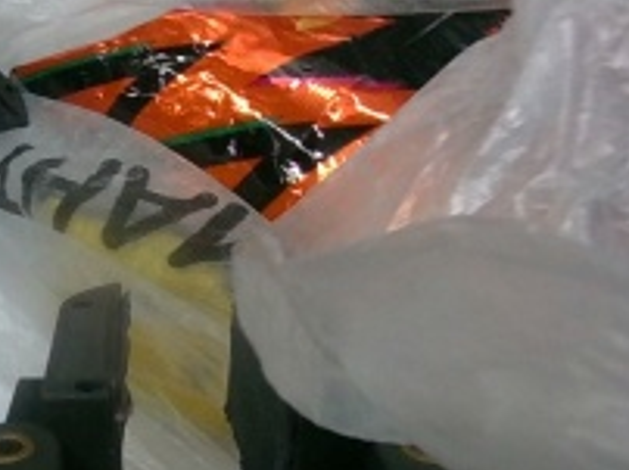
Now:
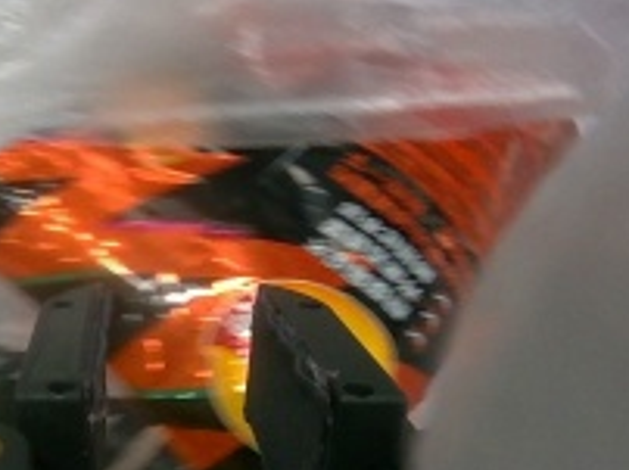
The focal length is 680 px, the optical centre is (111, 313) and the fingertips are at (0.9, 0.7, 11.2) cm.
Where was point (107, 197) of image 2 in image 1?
[254, 59]
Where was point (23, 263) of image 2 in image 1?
[171, 124]
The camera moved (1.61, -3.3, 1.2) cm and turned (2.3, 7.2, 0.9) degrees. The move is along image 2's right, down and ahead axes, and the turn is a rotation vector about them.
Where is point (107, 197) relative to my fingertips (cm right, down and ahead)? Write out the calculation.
Match in image 1: (254, 59)
Lens distortion: small
Corrected for the turn = (254, 59) rotated by (-2.3, -7.2, -0.9) degrees = (162, 92)
Disparity in y = 92 - 197 = -105 px
Pixels from centre = 92 - 313 = -221 px
Depth = (focal length · move down - pixels from centre · move ahead) / disparity = (680 · (-3.3) - (-221) · 1.2) / (-105) = (-2244 - (-265.2)) / (-105) = -1978.8 / (-105) = 18.8 cm
Right of the camera = (x - centre x) · depth / focal length = (107 - 111) · 18.8 / 680 = -0.1 cm
Down from the camera = (y - centre y) · depth / focal length = (197 - 313) · 18.8 / 680 = -3.2 cm
Offset = (right, down, depth) - fingertips = (-0.1, -3.2, 18.8) - (0.9, 0.7, 11.2) = (-1.0, -3.9, 7.6) cm
Would closing now pinch that exact spot? no
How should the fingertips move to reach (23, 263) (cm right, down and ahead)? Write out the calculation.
Match in image 1: (171, 124)
Lens distortion: small
Corrected for the turn = (171, 124) rotated by (-2.3, -7.2, -0.9) degrees = (82, 153)
Disparity in y = 153 - 263 = -110 px
Pixels from centre = 153 - 313 = -160 px
Depth = (focal length · move down - pixels from centre · move ahead) / disparity = (680 · (-3.3) - (-160) · 1.2) / (-110) = (-2244 - (-192)) / (-110) = -2052 / (-110) = 18.7 cm
Right of the camera = (x - centre x) · depth / focal length = (23 - 111) · 18.7 / 680 = -2.4 cm
Down from the camera = (y - centre y) · depth / focal length = (263 - 313) · 18.7 / 680 = -1.4 cm
Offset = (right, down, depth) - fingertips = (-2.4, -1.4, 18.7) - (0.9, 0.7, 11.2) = (-3.3, -2.1, 7.5) cm
Would closing now pinch that exact spot? no
